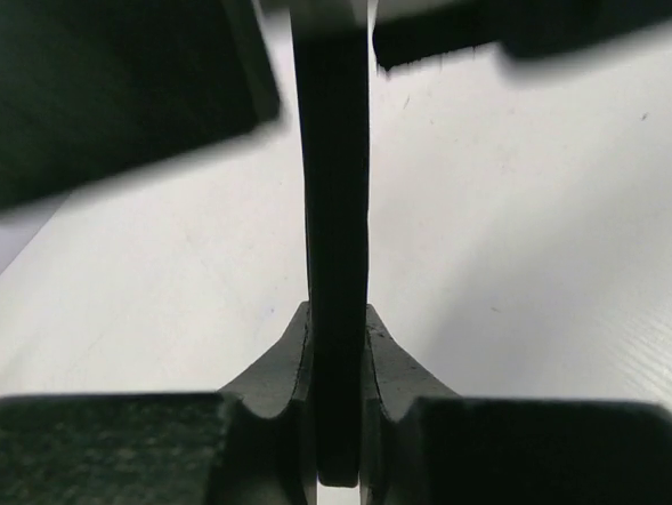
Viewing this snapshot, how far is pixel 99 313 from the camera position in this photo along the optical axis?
1.526ft

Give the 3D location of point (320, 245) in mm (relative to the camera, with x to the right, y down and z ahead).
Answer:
(-3, -1, 92)

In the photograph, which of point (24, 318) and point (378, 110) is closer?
point (378, 110)

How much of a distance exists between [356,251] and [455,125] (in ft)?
0.93

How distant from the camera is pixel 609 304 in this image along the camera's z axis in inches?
9.39

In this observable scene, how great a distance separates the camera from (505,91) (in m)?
0.33

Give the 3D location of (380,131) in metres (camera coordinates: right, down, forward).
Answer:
(0.038, -0.101, 0.378)

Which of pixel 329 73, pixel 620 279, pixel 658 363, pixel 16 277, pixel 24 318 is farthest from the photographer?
pixel 16 277

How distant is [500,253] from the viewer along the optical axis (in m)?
0.28

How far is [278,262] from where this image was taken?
1.220 feet

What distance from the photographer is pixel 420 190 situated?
0.33 metres

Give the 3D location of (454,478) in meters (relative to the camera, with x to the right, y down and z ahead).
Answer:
(0.008, 0.015, 0.030)

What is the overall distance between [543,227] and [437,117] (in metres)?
0.13

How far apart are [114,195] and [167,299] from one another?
0.680 ft

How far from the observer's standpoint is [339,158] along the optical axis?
3.34 inches

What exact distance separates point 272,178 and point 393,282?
17.2 centimetres

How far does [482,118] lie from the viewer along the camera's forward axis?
0.33 m

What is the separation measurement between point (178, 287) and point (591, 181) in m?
0.35

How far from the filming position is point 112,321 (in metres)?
0.45

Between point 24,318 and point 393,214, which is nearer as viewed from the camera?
point 393,214

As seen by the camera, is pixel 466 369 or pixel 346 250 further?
pixel 466 369

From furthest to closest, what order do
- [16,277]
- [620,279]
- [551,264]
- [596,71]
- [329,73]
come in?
[16,277] > [596,71] > [551,264] > [620,279] > [329,73]

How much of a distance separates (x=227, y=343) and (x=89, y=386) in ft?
0.55
